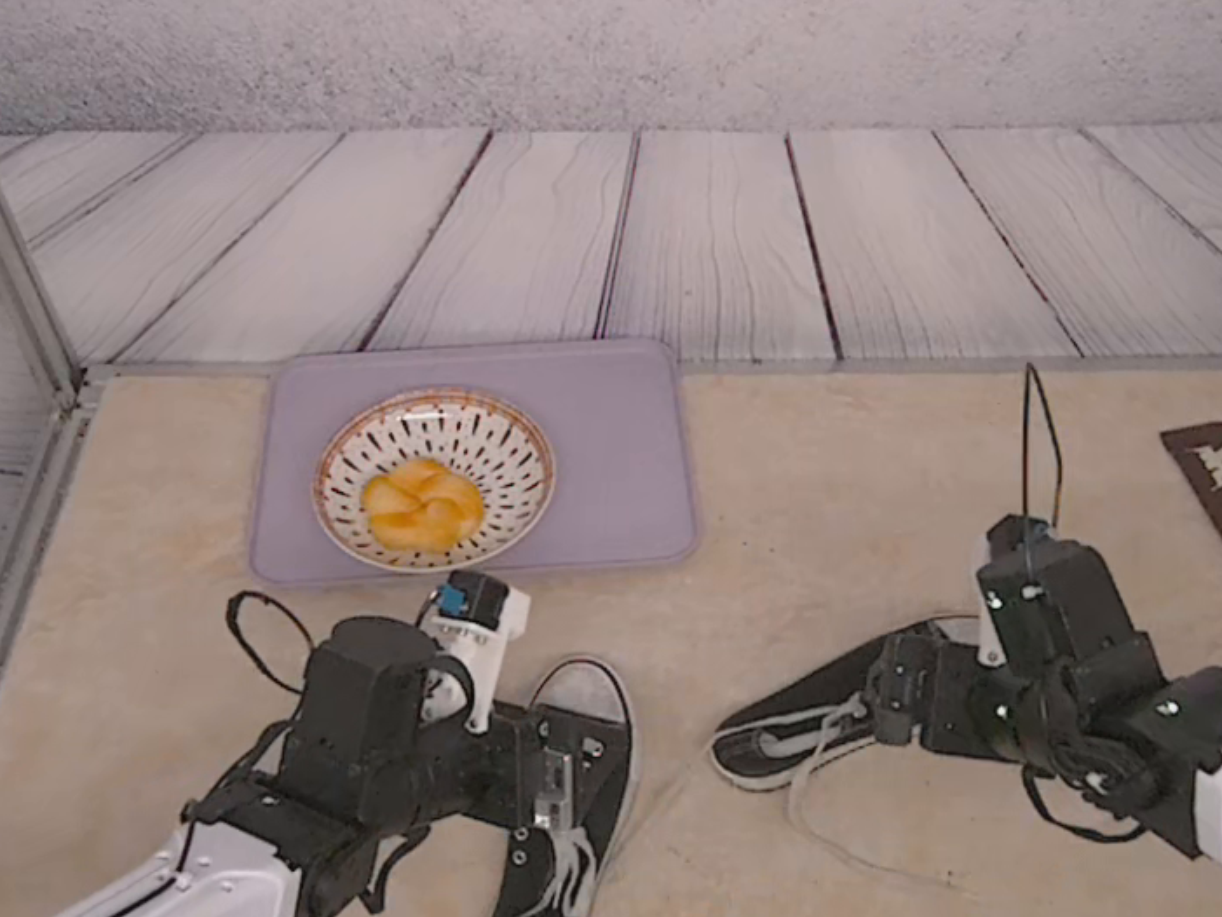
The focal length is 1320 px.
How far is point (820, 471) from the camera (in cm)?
116.3
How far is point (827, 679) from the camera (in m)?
1.00
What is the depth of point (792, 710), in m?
0.97
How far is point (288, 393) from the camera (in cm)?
121.1
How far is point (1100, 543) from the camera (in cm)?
111.0
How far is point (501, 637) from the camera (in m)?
0.79
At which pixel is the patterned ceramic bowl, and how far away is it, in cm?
(431, 478), 110.4 cm
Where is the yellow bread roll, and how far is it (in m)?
(422, 506), 1.081 m
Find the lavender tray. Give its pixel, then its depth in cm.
(384, 464), 114.5 cm
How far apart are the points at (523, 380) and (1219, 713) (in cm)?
73.8
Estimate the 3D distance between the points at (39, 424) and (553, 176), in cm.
55.8
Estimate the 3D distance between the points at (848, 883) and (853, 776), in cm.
8.2
